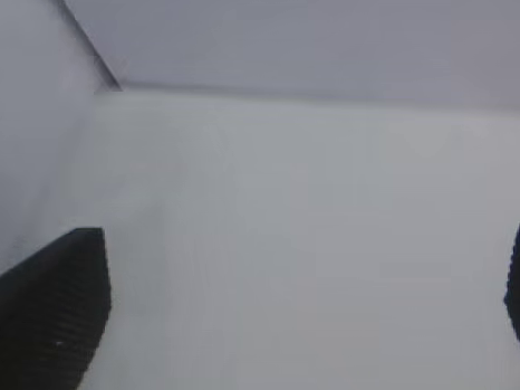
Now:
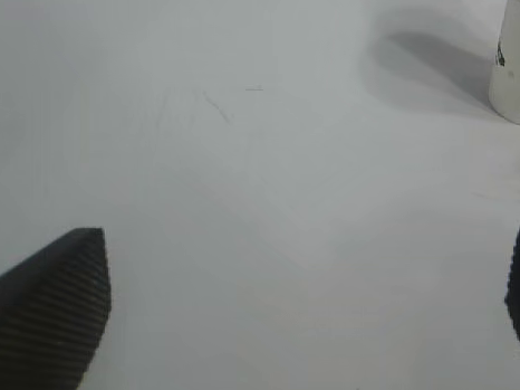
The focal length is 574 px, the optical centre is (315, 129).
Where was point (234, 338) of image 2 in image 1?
out of view
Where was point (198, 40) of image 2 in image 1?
out of view
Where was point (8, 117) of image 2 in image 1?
out of view
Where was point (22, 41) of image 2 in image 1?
out of view
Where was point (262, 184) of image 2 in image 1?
out of view
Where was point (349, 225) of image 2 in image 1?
out of view
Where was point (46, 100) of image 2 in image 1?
out of view
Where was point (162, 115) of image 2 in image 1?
out of view
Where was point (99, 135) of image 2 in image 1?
out of view
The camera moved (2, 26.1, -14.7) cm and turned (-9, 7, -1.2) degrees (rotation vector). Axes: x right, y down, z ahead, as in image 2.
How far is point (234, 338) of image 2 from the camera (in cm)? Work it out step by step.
In image 1: out of view, so can't triangulate
Depth ≈ 34.0 cm
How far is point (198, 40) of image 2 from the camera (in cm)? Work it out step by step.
In image 1: out of view, so can't triangulate
Depth ≈ 50.4 cm
